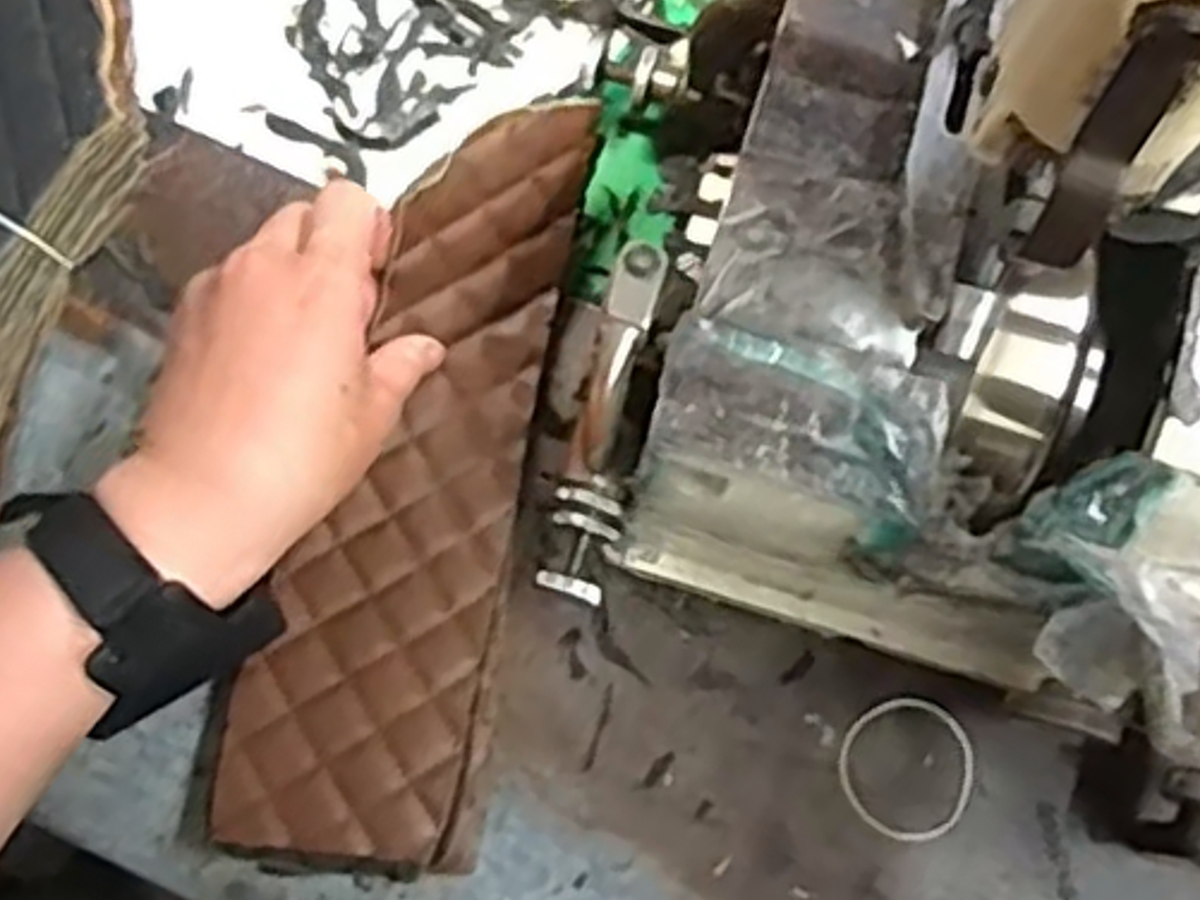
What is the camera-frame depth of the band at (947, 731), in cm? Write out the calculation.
Edges: (906, 694), (906, 846)
Physical size parallel to the image plane ≈ 5.3 cm
Size in the image = 846 - 694 = 152 px
Focal length ≈ 1330 px
Depth = focal length · physical size / size in the image = 1330 · 5.3 / 152 = 46.4 cm
